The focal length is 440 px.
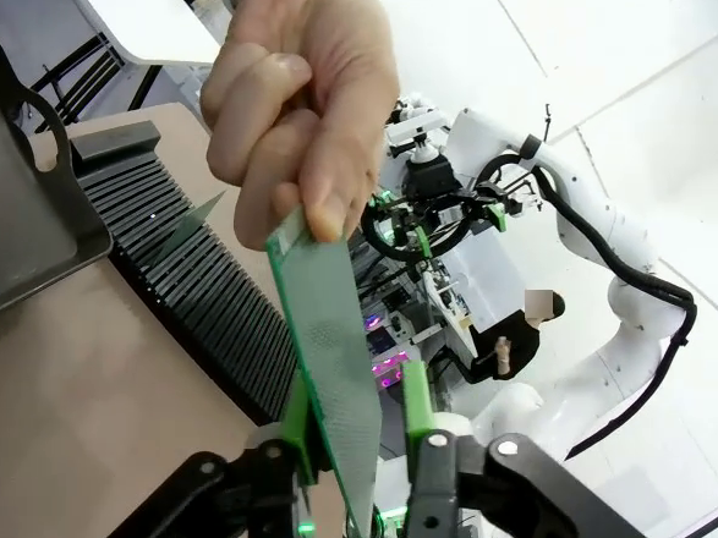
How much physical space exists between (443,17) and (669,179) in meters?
2.851

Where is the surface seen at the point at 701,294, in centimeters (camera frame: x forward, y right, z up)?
(271.4, 266.4, -19.5)

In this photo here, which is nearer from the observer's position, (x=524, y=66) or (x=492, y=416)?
(x=492, y=416)

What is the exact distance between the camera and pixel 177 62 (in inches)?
35.20

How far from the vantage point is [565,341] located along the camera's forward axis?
140.56 inches

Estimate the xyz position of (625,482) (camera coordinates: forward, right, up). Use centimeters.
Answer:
(141.4, 108.0, -86.0)

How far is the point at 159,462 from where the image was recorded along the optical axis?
33.8 cm

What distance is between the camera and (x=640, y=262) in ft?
1.937

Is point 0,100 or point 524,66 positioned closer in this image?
point 0,100

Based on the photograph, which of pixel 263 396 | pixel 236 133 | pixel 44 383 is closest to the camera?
pixel 236 133

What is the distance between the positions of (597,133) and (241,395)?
4.257 metres

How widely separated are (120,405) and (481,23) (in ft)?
12.868

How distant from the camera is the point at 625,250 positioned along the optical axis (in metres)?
0.597

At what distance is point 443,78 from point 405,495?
11.638ft

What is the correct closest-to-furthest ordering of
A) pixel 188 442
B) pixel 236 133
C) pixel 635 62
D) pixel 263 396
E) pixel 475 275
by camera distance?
pixel 236 133 → pixel 188 442 → pixel 263 396 → pixel 475 275 → pixel 635 62

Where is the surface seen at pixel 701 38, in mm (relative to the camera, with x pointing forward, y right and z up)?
(3026, 3451, 2304)

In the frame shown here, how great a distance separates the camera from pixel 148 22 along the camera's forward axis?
0.831m

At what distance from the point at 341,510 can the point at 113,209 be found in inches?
18.17

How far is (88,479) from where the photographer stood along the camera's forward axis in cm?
26.6

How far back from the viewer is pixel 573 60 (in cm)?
337.8

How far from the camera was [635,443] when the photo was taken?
89.20 inches

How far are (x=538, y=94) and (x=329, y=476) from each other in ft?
12.832

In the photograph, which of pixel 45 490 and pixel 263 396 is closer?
pixel 45 490
